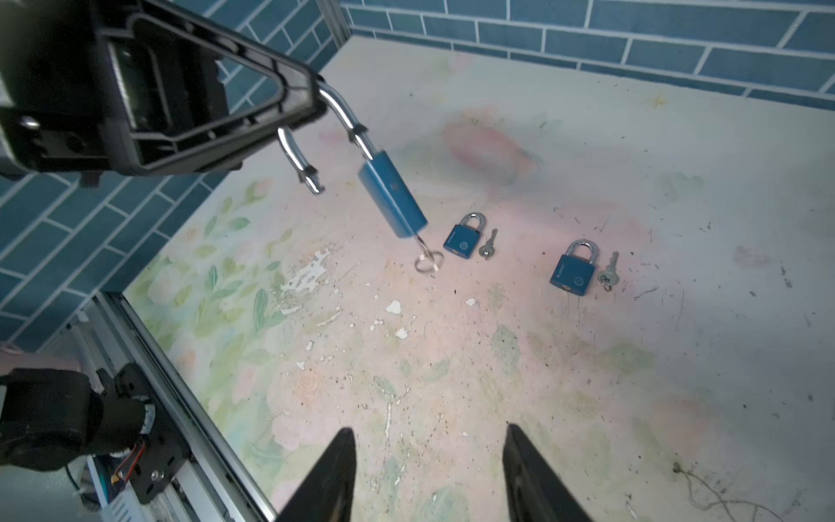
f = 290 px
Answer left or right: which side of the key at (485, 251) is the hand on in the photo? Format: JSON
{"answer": "left"}
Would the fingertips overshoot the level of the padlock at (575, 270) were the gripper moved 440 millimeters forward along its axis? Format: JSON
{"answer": true}
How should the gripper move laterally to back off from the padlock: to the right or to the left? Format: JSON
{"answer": "left"}
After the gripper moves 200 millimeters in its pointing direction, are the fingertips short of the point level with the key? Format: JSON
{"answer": true}
